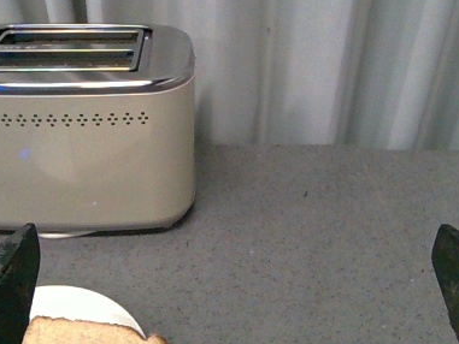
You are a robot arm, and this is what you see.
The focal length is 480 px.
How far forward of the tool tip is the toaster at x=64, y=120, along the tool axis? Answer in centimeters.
I'd say 29.3 cm.
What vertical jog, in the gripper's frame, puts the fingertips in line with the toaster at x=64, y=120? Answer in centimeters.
Move the gripper 13.5 cm down.
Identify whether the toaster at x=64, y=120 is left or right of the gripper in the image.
My answer: left.
